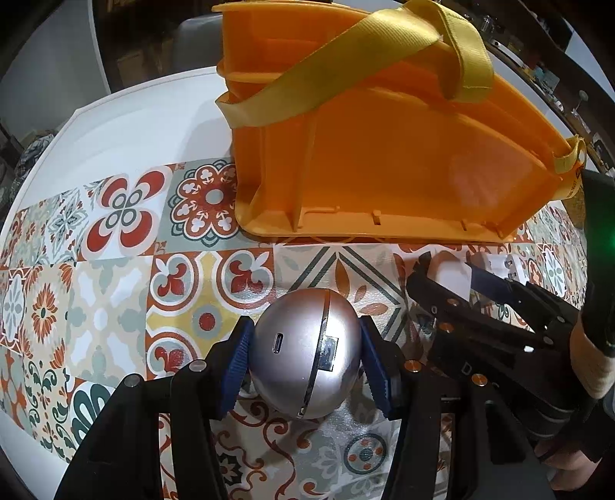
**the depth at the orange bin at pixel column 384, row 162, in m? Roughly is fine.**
It's about 0.11 m away.

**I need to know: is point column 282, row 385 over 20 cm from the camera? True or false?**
False

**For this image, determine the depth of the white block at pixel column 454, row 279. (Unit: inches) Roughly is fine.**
About 6 in from the camera.

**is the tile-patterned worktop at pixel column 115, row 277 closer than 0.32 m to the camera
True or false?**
True

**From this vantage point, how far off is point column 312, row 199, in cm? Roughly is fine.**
15 cm.

